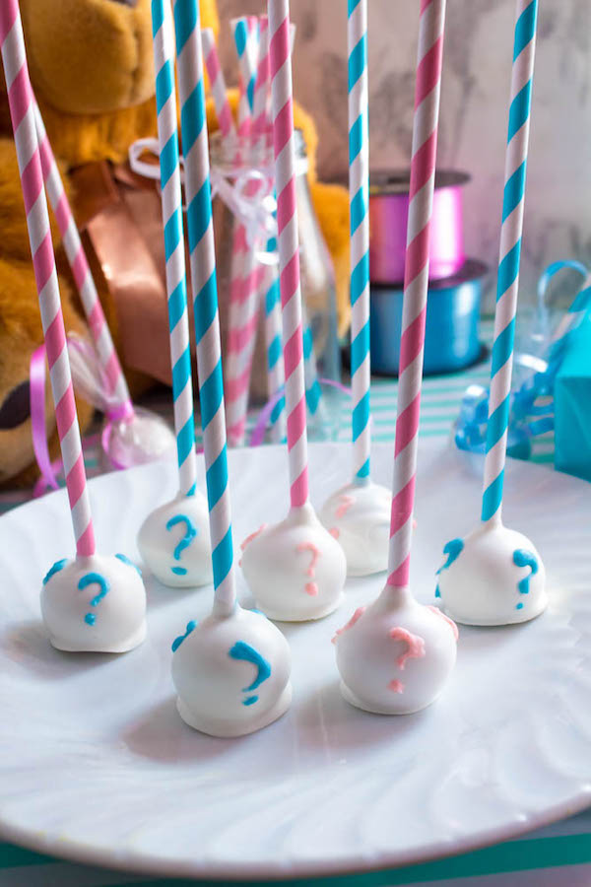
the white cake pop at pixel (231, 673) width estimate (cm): 4
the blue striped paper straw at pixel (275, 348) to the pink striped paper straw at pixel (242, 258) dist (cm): 4
